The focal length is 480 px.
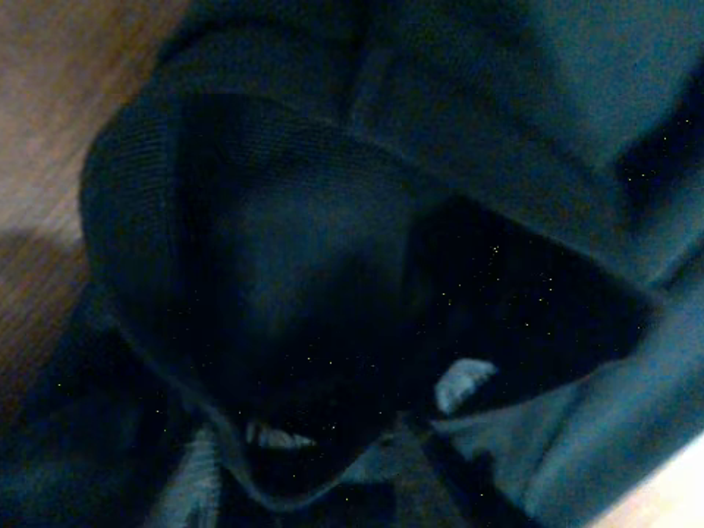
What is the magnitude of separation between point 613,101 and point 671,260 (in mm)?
52

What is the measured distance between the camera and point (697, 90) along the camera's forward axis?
0.444ft

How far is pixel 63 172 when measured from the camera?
95mm

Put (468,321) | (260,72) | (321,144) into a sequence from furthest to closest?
(468,321)
(321,144)
(260,72)

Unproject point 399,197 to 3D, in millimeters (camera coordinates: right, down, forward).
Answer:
(11, -16, 119)

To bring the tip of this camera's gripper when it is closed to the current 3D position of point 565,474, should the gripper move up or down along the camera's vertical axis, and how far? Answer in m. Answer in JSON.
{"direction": "down", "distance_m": 0.046}

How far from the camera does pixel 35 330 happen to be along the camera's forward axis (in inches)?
4.17

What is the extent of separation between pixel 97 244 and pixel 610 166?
0.430ft

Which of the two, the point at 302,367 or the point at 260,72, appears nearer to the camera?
the point at 260,72

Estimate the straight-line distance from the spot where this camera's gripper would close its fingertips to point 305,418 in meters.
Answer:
0.024

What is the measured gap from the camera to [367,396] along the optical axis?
0.417ft

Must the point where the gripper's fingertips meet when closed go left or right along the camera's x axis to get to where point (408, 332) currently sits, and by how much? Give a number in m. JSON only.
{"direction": "right", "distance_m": 0.025}

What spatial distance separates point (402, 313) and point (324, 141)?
0.172 feet

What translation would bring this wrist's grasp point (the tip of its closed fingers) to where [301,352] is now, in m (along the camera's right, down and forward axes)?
(-0.004, -0.010, 0.030)

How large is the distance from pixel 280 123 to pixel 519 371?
0.275ft

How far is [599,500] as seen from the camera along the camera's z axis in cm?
19.3

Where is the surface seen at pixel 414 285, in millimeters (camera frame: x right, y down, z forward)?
(16, 6, 131)

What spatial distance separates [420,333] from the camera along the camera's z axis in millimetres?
134

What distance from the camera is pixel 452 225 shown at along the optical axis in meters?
0.125

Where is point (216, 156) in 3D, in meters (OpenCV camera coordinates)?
(-0.028, -0.022, 0.097)

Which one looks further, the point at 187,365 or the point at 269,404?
the point at 269,404

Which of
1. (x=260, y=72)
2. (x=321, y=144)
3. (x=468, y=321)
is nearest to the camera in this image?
(x=260, y=72)

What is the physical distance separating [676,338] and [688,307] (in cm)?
1.3

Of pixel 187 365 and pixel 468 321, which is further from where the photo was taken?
pixel 468 321

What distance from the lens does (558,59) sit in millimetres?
120

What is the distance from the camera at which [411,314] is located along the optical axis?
0.437 feet
